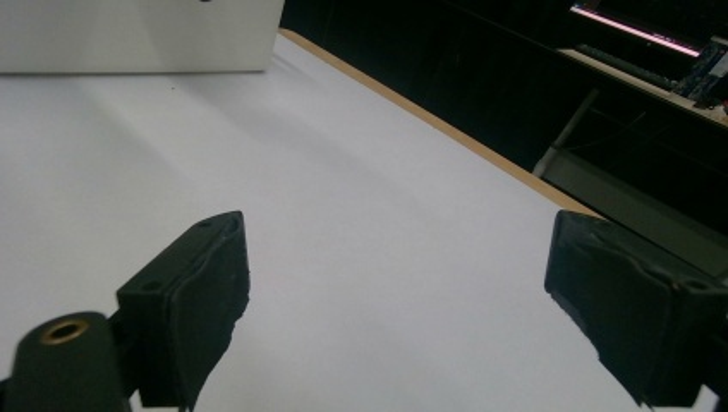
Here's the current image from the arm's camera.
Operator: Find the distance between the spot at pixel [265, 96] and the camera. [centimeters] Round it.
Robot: I'd say 40cm.
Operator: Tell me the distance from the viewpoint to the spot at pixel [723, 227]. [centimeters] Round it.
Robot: I'd estimate 158cm.
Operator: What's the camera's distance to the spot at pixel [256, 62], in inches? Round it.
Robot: Around 17in.
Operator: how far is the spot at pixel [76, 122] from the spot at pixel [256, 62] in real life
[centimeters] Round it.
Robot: Roughly 21cm in a straight line.
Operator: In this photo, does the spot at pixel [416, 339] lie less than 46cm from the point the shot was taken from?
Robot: Yep.
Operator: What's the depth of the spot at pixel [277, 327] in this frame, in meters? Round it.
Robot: Maybe 0.19m.
